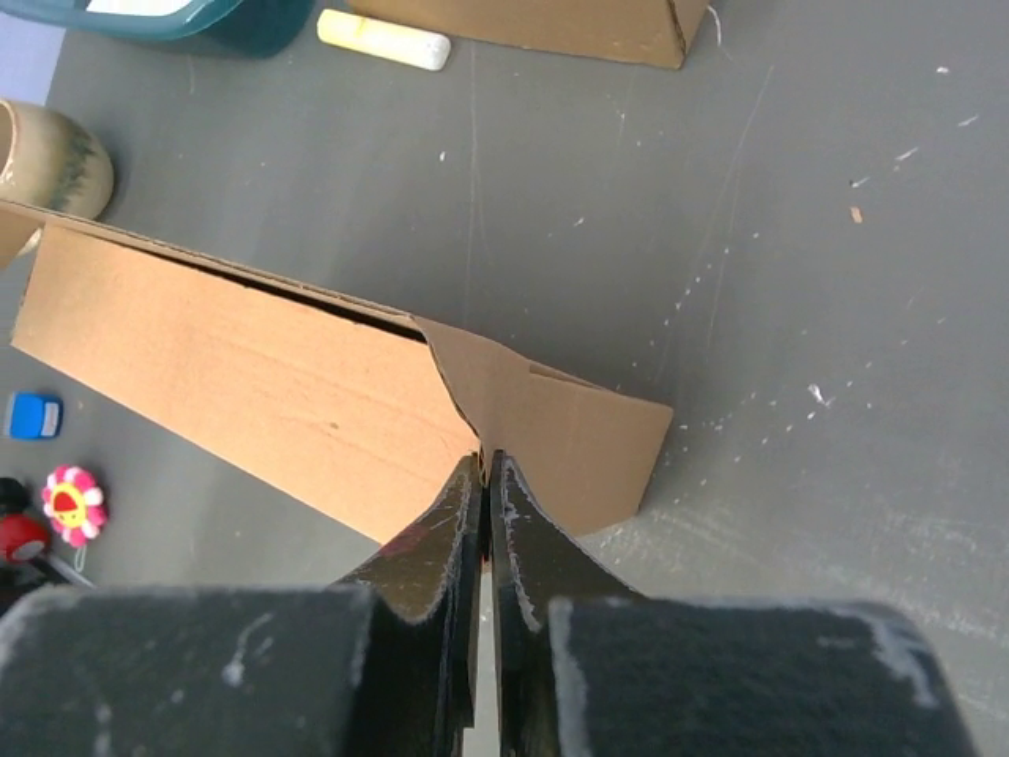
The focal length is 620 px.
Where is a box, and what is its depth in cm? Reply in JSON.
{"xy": [349, 401], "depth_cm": 19.1}
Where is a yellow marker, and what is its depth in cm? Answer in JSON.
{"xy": [387, 40], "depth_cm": 42.6}
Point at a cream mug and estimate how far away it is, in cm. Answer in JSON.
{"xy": [57, 166], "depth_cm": 50.9}
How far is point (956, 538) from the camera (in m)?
0.269
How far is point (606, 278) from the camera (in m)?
0.353
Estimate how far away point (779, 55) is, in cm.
32.4
